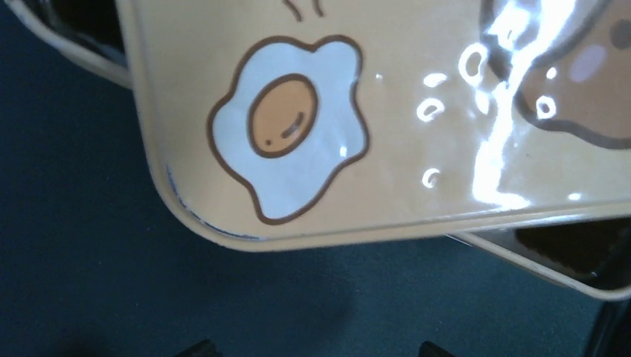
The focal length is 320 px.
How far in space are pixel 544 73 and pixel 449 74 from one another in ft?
0.08

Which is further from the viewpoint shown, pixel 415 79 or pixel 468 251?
pixel 468 251

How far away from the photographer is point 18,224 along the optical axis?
0.379 ft

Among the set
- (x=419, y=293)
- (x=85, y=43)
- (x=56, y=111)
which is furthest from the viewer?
(x=419, y=293)

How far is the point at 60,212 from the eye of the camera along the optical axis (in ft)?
0.39

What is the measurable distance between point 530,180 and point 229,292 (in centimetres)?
11.1

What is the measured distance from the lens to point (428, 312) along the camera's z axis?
0.15 m

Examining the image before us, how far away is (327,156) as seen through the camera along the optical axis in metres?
0.07

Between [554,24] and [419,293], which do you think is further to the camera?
[419,293]

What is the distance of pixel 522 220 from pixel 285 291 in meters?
0.09

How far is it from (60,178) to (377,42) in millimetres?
120

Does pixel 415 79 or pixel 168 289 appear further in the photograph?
pixel 168 289

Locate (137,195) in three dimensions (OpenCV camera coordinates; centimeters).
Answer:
(-6.8, 0.6, 12.1)

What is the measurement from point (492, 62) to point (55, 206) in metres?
0.15

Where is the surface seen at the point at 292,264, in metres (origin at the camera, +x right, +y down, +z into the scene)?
(-0.010, 0.034, 0.134)

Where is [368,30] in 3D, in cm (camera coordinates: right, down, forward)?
(1.0, -3.1, 6.6)

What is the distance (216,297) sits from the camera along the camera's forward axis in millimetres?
129

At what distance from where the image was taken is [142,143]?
12.0 centimetres

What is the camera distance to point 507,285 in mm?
152

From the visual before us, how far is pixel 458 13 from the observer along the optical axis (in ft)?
0.23

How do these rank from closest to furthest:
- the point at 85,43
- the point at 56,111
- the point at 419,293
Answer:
the point at 85,43 → the point at 56,111 → the point at 419,293

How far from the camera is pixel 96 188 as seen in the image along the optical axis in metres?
0.12

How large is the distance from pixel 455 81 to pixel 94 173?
123mm
